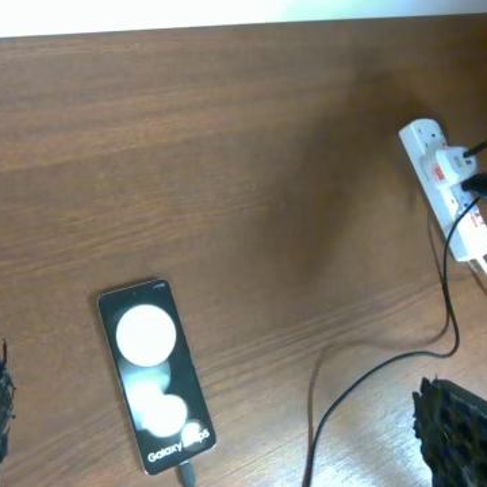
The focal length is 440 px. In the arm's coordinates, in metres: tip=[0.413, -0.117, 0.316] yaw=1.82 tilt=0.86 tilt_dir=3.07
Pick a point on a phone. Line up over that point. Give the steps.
Phone: pixel (172, 425)
Spot straight below the gripper: (89, 401)
Offset right in the picture ≈ 0.074 m
Offset up in the picture ≈ -0.020 m
Picture right, in the arm's axes = (cos(yaw), sin(yaw)) = (cos(1.82), sin(1.82)) = (-0.247, 0.969)
Picture up, in the arm's axes = (-sin(yaw), cos(yaw)) = (-0.969, -0.247)
Move = offset right × picture right + offset up × picture up = 0.074 × (-0.247, 0.969) + (-0.020) × (-0.969, -0.247) = (0.001, 0.077) m
New position = tip + move = (0.413, -0.117) + (0.001, 0.077) = (0.414, -0.040) m
Distance to move = √(0.001² + 0.077²) = 0.077 m
Already lined up (within 0.02 m)? 0.077 ≥ 0.02, so no
